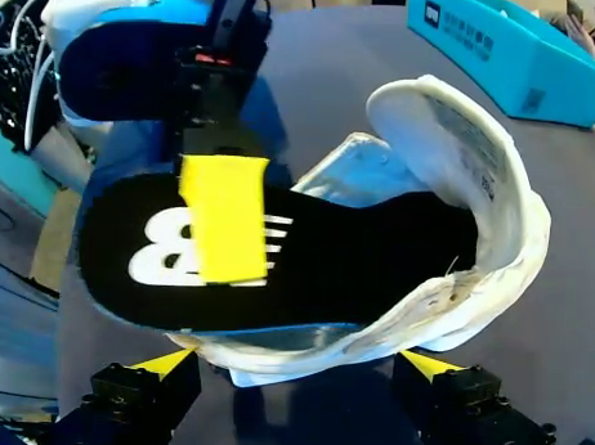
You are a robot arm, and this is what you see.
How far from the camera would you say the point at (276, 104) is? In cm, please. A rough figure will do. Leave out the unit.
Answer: 34
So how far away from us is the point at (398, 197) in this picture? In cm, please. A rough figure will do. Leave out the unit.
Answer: 13
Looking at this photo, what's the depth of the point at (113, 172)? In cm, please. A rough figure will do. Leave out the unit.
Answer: 33
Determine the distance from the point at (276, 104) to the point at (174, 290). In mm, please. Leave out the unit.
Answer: 316
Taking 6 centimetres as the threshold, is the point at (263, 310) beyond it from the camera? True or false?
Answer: true
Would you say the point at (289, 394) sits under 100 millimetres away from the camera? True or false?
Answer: false
